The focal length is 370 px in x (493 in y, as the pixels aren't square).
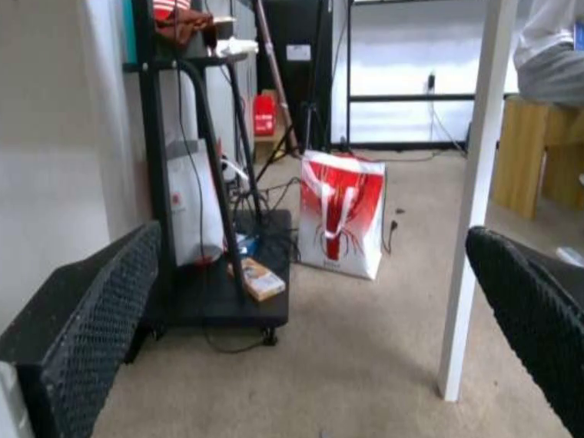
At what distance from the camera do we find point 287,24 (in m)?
2.59

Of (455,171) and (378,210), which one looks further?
(455,171)

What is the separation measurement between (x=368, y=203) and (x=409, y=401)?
1.689 ft

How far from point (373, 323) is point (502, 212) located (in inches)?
42.17

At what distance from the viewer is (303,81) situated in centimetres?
264.6

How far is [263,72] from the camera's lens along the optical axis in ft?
8.87

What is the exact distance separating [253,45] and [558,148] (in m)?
1.53

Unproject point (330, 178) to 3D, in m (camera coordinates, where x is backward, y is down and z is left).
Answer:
(-1.271, -0.102, -0.130)

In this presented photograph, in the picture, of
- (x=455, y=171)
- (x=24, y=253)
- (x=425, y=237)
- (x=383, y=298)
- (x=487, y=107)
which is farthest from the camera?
(x=455, y=171)

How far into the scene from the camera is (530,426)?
30.80 inches

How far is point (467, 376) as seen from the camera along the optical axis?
91.0cm

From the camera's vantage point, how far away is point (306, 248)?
53.08 inches

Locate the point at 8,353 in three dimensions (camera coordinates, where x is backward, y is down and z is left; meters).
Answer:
(-0.062, 0.017, 0.048)

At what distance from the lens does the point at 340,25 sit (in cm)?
261.5

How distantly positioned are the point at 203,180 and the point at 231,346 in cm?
36.3

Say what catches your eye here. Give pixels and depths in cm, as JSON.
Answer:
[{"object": "white desk leg", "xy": [476, 194], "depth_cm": 70.7}]

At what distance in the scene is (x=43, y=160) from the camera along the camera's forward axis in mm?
816
